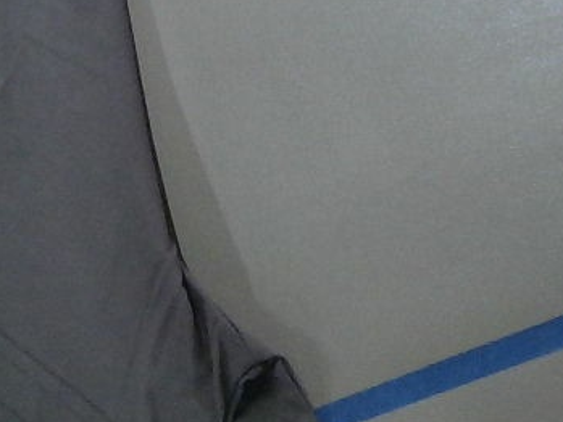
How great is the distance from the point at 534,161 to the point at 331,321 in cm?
9.1

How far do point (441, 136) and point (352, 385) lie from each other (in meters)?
0.095

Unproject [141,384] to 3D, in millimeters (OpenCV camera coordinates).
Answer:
(-53, 66, 288)

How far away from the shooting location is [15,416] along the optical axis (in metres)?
0.312

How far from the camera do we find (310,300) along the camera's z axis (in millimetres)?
275

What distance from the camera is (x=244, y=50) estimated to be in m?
0.303

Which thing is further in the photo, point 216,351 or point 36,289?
point 36,289

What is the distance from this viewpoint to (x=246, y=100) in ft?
0.979

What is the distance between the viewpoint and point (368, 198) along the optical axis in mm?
272

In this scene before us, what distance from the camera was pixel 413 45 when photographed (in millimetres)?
275

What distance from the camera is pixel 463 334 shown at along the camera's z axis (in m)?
0.251

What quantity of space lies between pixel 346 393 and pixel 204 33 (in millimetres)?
157

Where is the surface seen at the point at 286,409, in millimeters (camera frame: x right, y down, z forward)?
(2, 71, 268)

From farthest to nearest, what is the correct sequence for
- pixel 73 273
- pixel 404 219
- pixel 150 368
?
pixel 73 273 > pixel 150 368 > pixel 404 219

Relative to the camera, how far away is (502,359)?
0.802 ft

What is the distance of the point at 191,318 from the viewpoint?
0.932ft

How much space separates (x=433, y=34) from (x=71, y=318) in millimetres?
181

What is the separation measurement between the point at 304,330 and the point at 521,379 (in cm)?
7.8

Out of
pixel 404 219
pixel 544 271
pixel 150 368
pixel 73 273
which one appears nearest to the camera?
pixel 544 271

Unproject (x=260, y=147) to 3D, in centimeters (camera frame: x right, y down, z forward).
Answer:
(-0.8, -2.5, 29.3)

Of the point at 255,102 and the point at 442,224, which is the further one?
the point at 255,102

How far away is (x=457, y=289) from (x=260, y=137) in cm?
9.7

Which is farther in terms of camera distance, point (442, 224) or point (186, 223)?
point (186, 223)
